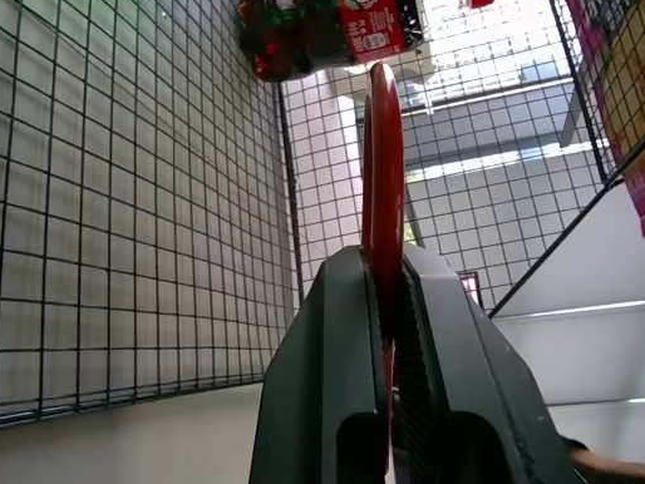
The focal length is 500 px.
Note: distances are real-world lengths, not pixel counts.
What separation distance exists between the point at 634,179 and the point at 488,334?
9.93 inches

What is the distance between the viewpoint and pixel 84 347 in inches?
5.37

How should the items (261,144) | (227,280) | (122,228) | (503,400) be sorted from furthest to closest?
(261,144) > (227,280) > (122,228) > (503,400)

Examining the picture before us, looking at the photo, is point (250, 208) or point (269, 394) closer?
point (269, 394)

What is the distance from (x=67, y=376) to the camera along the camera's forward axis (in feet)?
0.425

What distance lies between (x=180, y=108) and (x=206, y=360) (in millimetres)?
106

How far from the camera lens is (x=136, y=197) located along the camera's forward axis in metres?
0.170

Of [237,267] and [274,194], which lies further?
[274,194]

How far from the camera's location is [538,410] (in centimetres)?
6.1

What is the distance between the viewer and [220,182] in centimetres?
24.0

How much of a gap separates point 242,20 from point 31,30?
18.8 centimetres

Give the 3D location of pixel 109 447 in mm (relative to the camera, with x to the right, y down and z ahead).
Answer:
(-59, 57, 140)

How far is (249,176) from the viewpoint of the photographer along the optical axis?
0.915 feet

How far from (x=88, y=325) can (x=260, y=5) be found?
23.5 cm

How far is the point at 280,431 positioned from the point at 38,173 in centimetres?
10.7

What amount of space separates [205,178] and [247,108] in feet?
0.293

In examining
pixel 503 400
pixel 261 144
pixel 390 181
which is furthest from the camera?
pixel 261 144

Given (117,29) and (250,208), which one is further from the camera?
(250,208)

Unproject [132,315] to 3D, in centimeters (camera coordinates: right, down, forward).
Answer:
(-6.0, 2.3, 15.8)

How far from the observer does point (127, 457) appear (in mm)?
146

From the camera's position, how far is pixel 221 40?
0.273m

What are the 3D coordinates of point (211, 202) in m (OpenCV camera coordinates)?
(-0.050, -0.018, 0.226)

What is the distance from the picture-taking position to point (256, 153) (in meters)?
0.298
